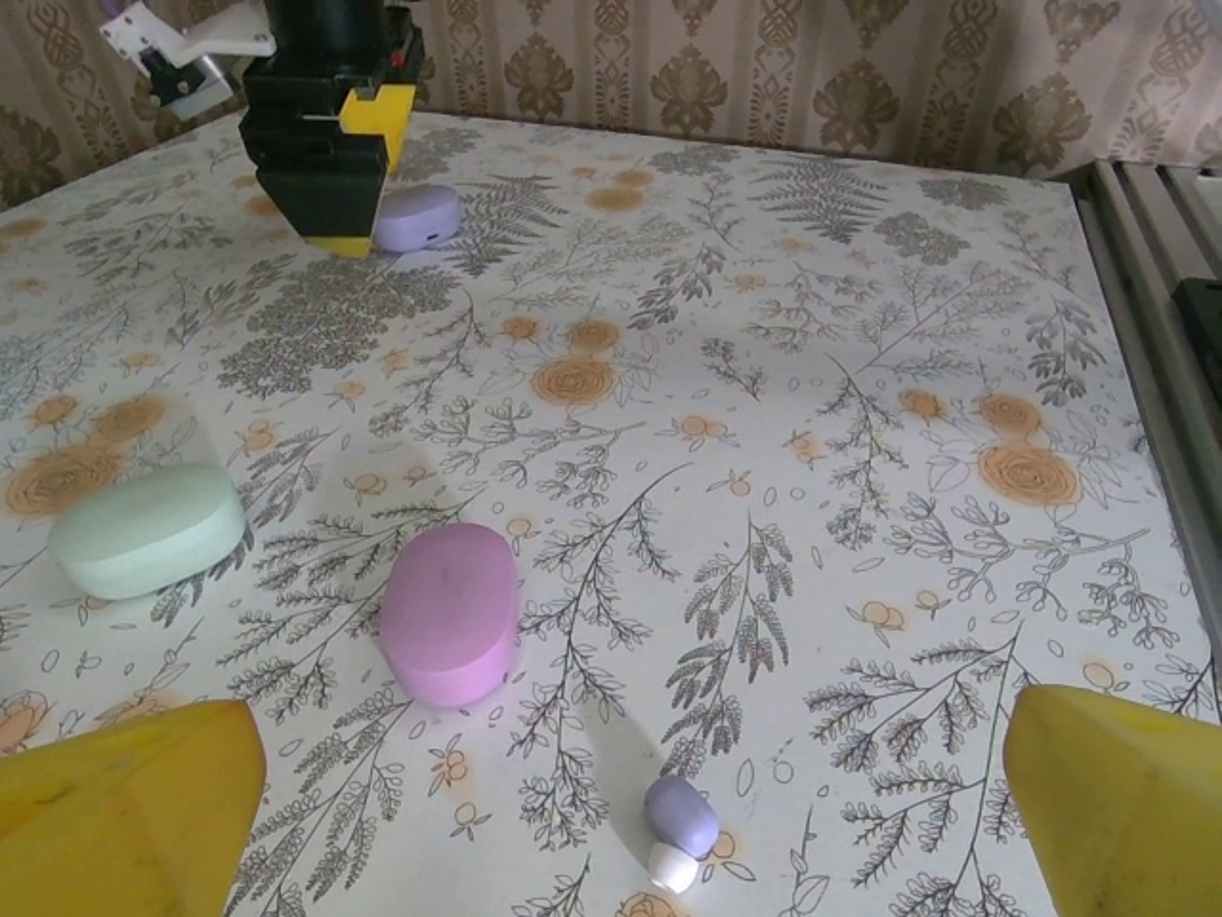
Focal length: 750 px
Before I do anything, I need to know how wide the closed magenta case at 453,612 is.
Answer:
Approximately 1.6 inches
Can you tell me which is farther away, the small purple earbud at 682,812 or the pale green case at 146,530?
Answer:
The pale green case
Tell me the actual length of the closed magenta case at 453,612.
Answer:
Approximately 2.3 inches
